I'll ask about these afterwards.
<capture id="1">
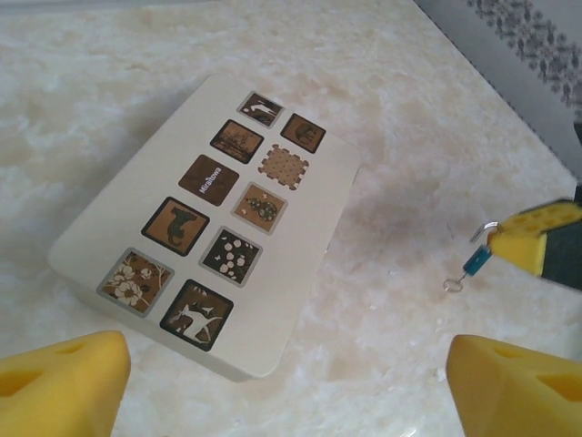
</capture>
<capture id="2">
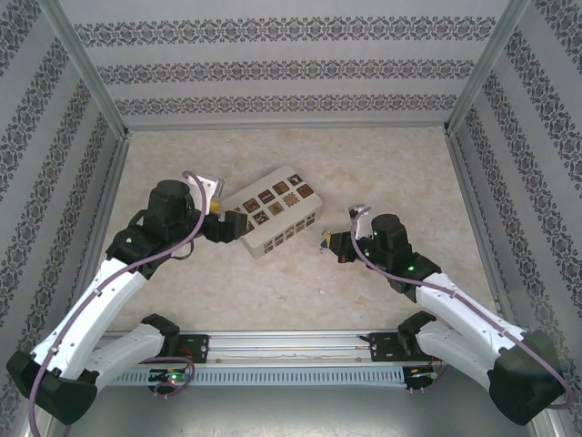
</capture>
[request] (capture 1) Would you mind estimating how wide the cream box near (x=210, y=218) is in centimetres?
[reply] 17.6cm
